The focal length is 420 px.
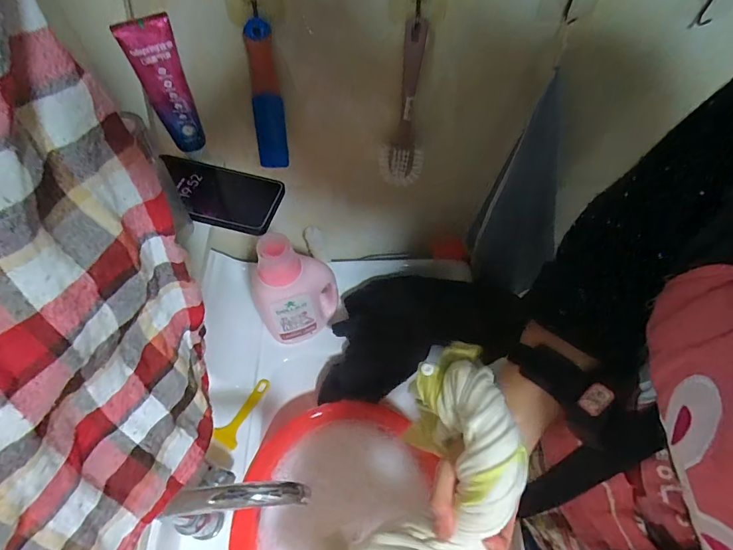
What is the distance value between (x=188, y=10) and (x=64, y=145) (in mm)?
364

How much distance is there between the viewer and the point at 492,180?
69.2cm

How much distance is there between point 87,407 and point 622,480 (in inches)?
15.62

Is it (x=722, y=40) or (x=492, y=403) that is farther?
(x=722, y=40)

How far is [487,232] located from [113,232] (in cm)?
63.0

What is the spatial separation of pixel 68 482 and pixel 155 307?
8.5cm

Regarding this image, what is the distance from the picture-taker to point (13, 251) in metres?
0.137

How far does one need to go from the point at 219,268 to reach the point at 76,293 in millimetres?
575

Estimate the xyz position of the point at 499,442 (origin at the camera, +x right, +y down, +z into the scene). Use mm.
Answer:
(109, 137, 348)

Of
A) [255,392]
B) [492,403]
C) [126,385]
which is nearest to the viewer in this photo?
[126,385]

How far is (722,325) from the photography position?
0.778 feet

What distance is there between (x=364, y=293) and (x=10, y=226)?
0.590 m

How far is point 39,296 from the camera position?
0.486ft

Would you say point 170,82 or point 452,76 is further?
point 452,76

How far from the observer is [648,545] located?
0.335m

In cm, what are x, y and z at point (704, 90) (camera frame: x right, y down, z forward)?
(42.1, -22.9, 52.8)

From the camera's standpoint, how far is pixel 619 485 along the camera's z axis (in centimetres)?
36.0

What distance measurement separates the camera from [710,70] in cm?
50.5

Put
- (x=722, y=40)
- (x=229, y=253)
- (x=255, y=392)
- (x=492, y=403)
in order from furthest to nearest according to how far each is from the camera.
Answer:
(x=229, y=253)
(x=255, y=392)
(x=722, y=40)
(x=492, y=403)

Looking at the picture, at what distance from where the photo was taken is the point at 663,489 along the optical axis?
328mm

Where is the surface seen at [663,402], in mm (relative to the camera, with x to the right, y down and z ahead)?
(197, 84, 281)

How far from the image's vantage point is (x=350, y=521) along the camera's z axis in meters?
0.624

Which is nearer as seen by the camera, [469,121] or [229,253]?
[469,121]
